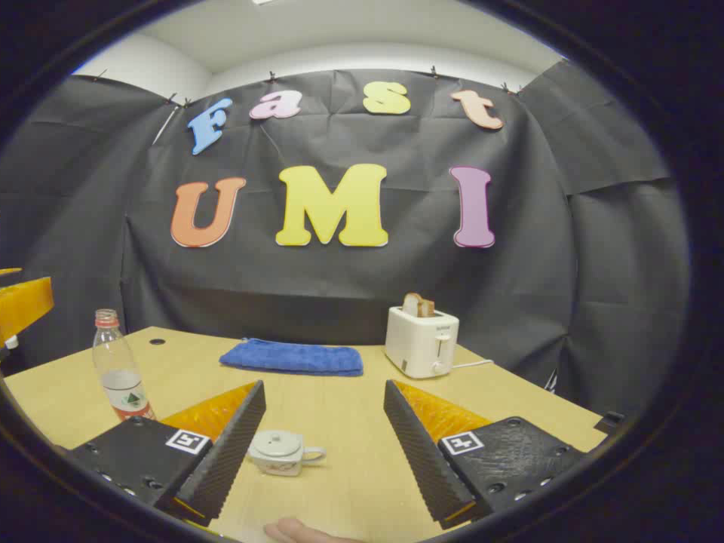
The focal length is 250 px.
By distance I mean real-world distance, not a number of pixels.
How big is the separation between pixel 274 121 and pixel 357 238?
0.711 m

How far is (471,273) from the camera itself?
0.799 metres

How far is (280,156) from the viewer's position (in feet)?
2.783

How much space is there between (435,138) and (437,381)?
0.945m

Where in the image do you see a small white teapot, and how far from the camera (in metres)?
(282,451), 0.186 metres

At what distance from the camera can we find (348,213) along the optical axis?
0.824 m

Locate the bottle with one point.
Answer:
(120, 378)

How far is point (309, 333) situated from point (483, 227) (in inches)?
28.87

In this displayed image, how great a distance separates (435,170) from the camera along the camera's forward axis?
822 mm

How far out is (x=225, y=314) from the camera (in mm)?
797

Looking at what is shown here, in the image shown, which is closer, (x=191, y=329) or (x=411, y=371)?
(x=411, y=371)

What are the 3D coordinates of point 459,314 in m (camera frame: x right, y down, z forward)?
(0.340, 0.155, 0.797)

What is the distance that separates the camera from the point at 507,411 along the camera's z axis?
35.6 centimetres

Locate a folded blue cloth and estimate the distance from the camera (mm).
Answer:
[292, 356], 593 mm

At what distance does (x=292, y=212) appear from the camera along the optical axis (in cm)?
83.3

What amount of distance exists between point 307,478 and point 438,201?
2.930 feet

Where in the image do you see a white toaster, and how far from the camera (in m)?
(422,339), 0.546 m

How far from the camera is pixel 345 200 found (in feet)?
2.713

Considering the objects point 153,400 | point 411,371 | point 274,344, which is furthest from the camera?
point 274,344

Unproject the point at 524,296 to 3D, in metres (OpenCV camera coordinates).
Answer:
(0.609, 0.084, 0.775)

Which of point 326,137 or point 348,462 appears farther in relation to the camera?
point 326,137
